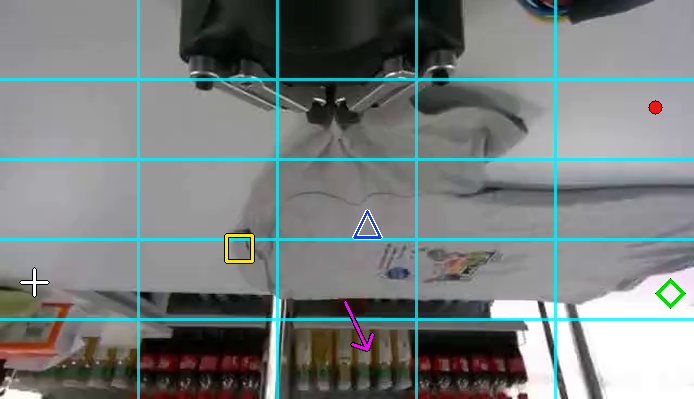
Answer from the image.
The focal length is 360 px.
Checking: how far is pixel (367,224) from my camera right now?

14.7 inches

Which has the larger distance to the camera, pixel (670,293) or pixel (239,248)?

pixel (670,293)

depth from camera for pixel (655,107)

9.0 inches

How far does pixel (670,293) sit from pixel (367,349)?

86.0 inches

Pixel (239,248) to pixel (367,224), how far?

6.5 inches

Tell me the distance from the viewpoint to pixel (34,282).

23.0 inches

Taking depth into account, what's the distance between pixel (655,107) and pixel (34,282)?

32.2 inches

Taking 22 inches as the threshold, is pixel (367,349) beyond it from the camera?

yes

